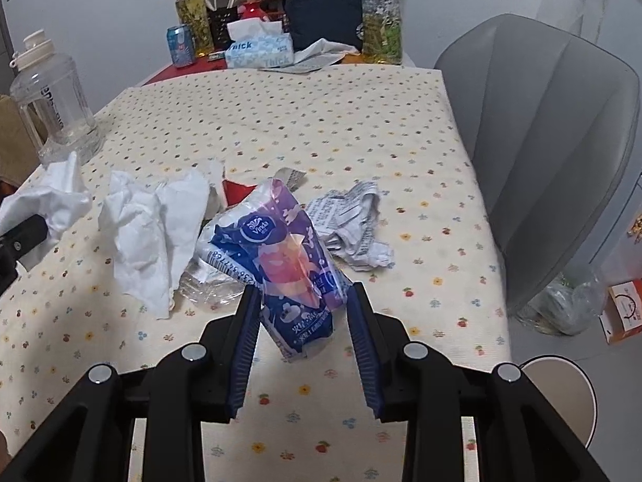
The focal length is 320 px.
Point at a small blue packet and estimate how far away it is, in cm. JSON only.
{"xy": [265, 243], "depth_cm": 12.8}
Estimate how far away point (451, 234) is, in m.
0.257
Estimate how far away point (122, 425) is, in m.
0.056
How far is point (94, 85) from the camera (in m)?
1.160
